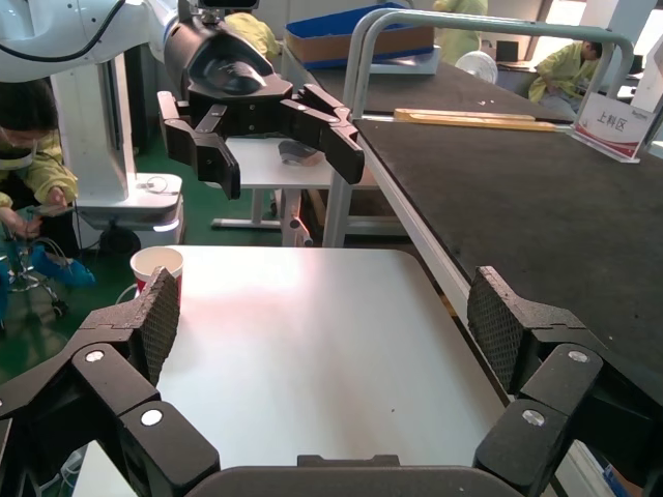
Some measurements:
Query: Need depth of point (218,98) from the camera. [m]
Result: 0.31
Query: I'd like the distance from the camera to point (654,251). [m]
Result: 0.66
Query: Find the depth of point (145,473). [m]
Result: 0.07
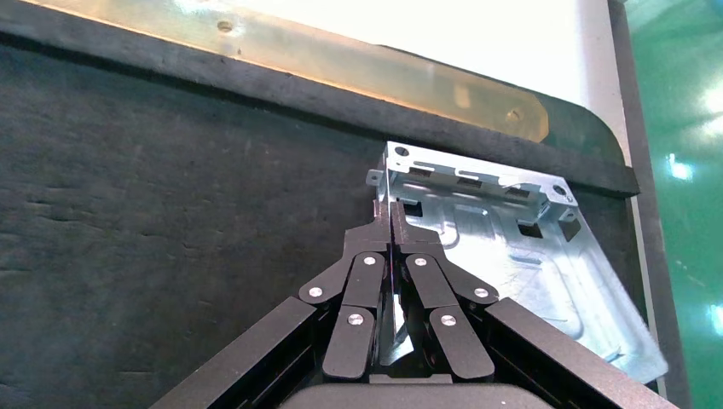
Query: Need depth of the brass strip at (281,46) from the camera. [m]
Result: 0.22
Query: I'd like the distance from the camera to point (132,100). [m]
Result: 0.19
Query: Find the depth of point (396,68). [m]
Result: 0.25
